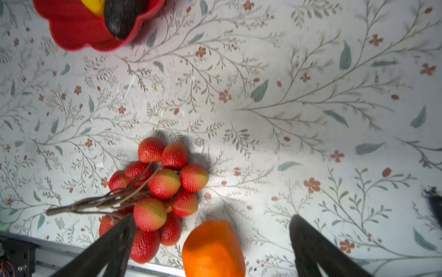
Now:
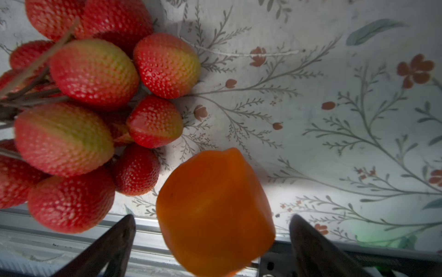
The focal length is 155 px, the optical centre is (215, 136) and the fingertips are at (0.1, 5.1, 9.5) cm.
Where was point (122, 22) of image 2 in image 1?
[177, 161]
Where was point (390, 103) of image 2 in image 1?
[305, 200]
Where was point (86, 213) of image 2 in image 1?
[149, 252]
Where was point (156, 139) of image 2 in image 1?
[185, 213]
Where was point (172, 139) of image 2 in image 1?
[192, 213]
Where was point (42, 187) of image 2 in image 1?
[135, 235]
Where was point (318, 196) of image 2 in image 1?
[278, 255]
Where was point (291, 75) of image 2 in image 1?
[254, 181]
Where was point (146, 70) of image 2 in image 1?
[184, 181]
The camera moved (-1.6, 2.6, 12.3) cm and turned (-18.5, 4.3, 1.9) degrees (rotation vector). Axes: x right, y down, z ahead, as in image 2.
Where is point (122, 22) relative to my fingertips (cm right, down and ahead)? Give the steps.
In image 1: (177, 161)
Lens distortion: small, but non-square pixels can throw off triangulation
Depth by eye ≈ 8.9 cm
Right of the camera ≈ -5.3 cm
Down from the camera ≈ -6.1 cm
Offset = (right, down, depth) - fingertips = (-5.3, -6.1, 8.9) - (0.1, 5.1, 9.5) = (-5.4, -11.2, -0.6) cm
Between the fingers? no
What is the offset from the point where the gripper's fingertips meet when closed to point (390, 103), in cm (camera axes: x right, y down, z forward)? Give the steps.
In image 1: (305, 200)
Lens distortion: small
Corrected for the turn = (305, 200) rotated by (18.5, -4.3, -1.9) degrees = (286, 143)
Shift in x = 286 - 390 = -104 px
Pixels from centre = 286 - 215 = 71 px
Depth = (focal length × move right - pixels from centre × move ahead) / shift = (155 × (-1.6) - 71 × 12.3) / (-104) = (-248 - 873.3) / (-104) = -1121.3 / (-104) = 10.8 cm
Right of the camera ≈ 12.3 cm
Down from the camera ≈ -2.1 cm
Offset = (right, down, depth) - fingertips = (12.3, -2.1, 10.8) - (0.1, 5.1, 9.5) = (12.2, -7.2, 1.3) cm
Between the fingers? no
